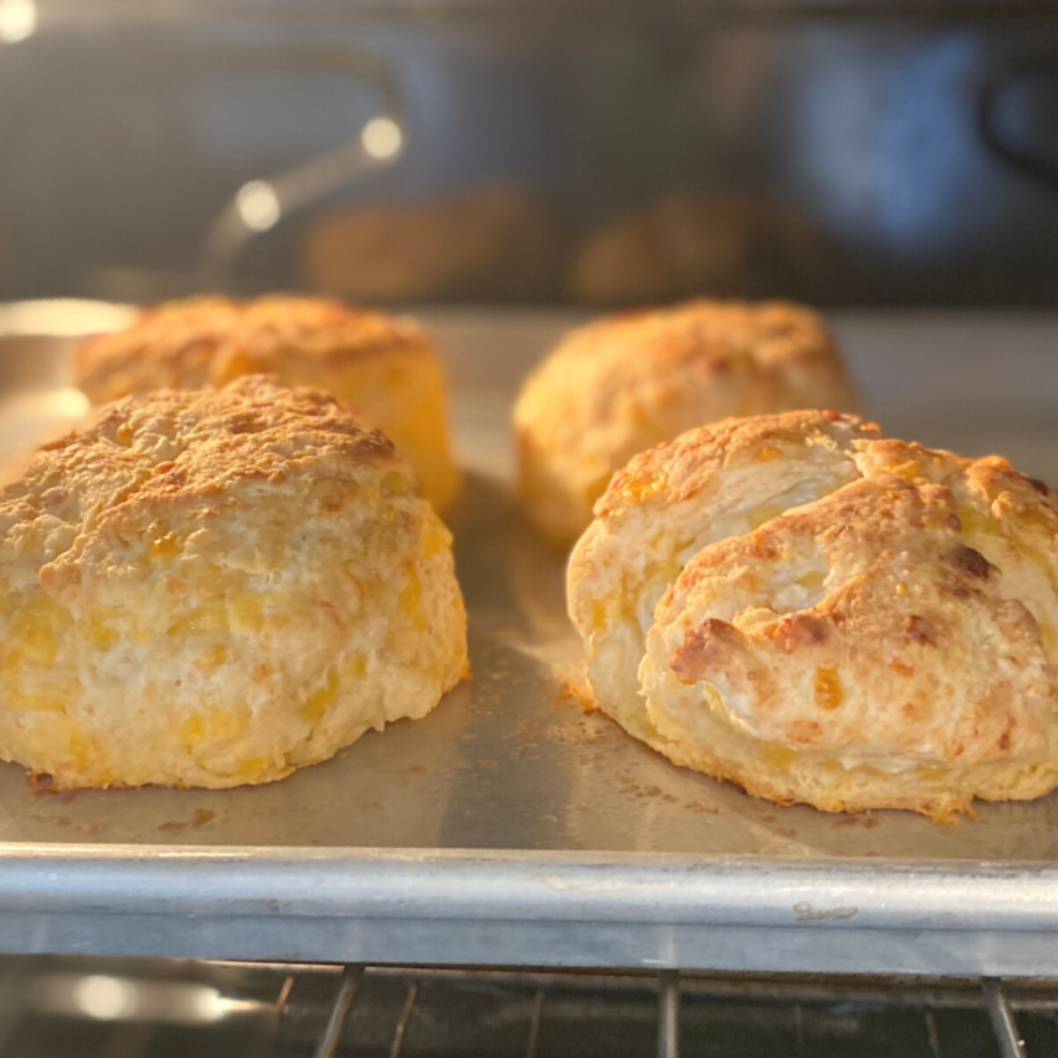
longest extent of the biscuit @ [296, 359] = 7.5 centimeters.
viewer distance to the biscuit @ [296, 359] = 36.7 centimeters.
